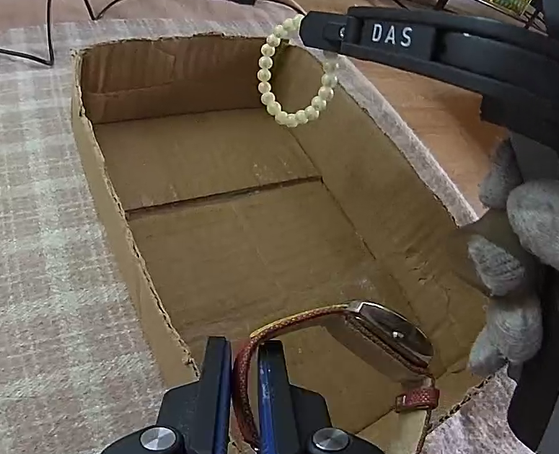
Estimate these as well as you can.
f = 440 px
Query: Tell me how far into the scene the box at pixel (239,216) sits, measured from the camera.
Result: 0.269 m, roughly.
Query: Camera-wise, the spot at (280,132) or the spot at (112,337), which is closer?
Result: That's the spot at (112,337).
Query: 0.1 m: is the spot at (137,259) farther than that from the camera? Yes or no?
Result: Yes
Query: Report the depth value at the spot at (455,352).
Result: Depth: 0.246 m.
Query: distance the box at pixel (239,216) and the spot at (455,352)
Result: roughly 0.155 m
Query: Tell me which of the spot at (394,92) and the spot at (50,104) is more distant from the lens.
Result: The spot at (394,92) is the farther one.
Query: Taking depth into account, what's the distance between the spot at (50,104) and the spot at (112,337)?
Result: Looks like 0.182 m.
Query: the camera and the spot at (444,261) less than 0.14 m apart? Yes or no?
Result: No
